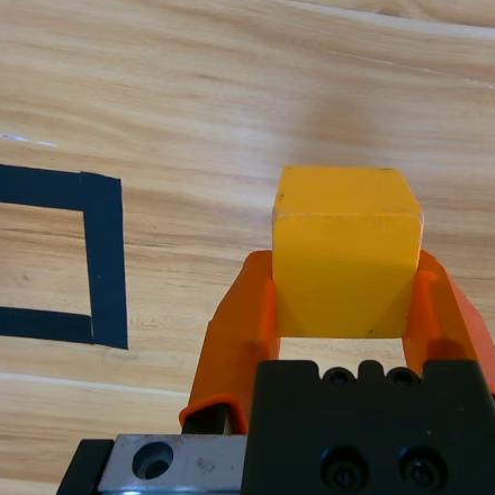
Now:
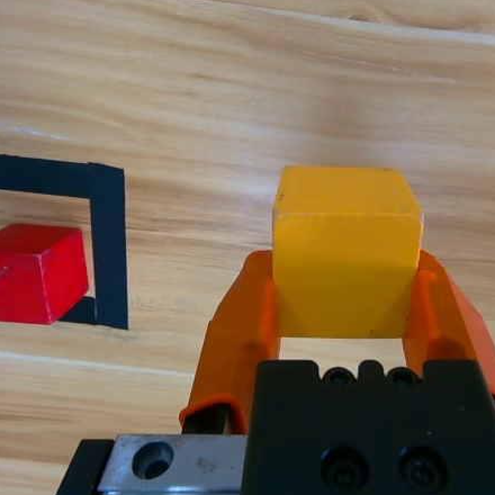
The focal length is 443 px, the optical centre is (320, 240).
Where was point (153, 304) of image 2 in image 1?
[154, 323]
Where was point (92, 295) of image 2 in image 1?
[88, 313]
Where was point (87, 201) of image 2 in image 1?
[80, 214]
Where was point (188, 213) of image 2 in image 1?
[192, 227]
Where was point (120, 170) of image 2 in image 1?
[117, 180]
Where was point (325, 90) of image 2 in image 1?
[347, 94]
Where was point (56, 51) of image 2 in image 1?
[41, 46]
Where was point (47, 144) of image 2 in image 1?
[34, 151]
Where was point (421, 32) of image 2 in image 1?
[458, 29]
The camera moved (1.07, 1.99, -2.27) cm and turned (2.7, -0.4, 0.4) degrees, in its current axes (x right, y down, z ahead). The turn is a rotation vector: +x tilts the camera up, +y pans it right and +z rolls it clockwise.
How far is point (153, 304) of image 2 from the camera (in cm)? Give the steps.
Match in image 1: (154, 323)
Lens distortion: small
Corrected for the turn = (154, 323) rotated by (-2.7, 0.4, -0.4) degrees = (157, 346)
Shift in y = 346 - 304 = 42 px
Pixels from centre = 346 - 240 = 106 px
Depth = (focal length · move down - pixels from centre · move ahead) / shift = (443 · 1.99 - 106 · (-2.27)) / 42 = (881.57 - (-240.62)) / 42 = 1122.19 / 42 = 26.7 cm
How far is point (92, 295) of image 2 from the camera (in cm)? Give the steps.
Match in image 1: (88, 313)
Lens distortion: small
Corrected for the turn = (88, 313) rotated by (-2.7, 0.4, -0.4) degrees = (90, 336)
Shift in y = 336 - 295 = 41 px
Pixels from centre = 336 - 240 = 96 px
Depth = (focal length · move down - pixels from centre · move ahead) / shift = (443 · 1.99 - 96 · (-2.27)) / 41 = (881.57 - (-217.92)) / 41 = 1099.49 / 41 = 26.8 cm
